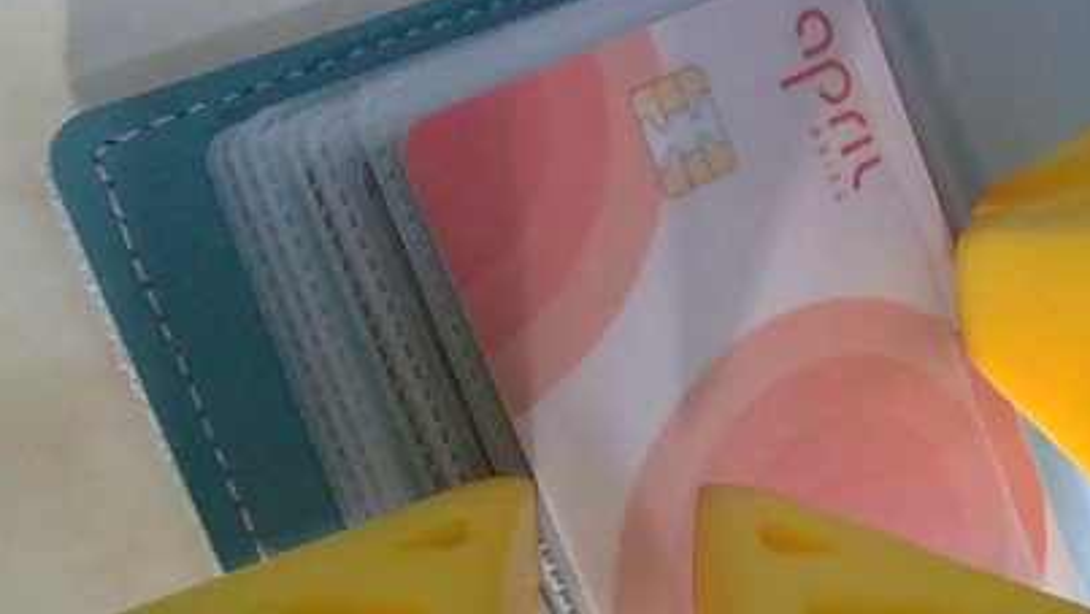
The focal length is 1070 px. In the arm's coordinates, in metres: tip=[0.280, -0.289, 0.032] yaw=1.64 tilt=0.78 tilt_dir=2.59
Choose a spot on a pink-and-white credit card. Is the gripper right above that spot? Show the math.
Pink-and-white credit card: pixel (707, 277)
Where the gripper would land: (593, 529)
Offset right in the image ≈ 0.012 m
Offset up in the image ≈ 0.023 m
Image right, in the arm's axes = (cos(yaw), sin(yaw)) = (cos(1.64), sin(1.64)) = (-0.069, 0.998)
Image up, in the arm's axes = (-sin(yaw), cos(yaw)) = (-0.998, -0.069)
Move = offset right · image right + offset up · image up = 0.012 · (-0.069, 0.998) + 0.023 · (-0.998, -0.069) = (-0.024, 0.010) m
Goal = tip + move = (0.280, -0.289) + (-0.024, 0.010) = (0.256, -0.279) m
Length of the move = √((-0.024)² + 0.010²) = 0.026 m
Lined up (within 0.02 m)? 0.026 ≥ 0.02, so no
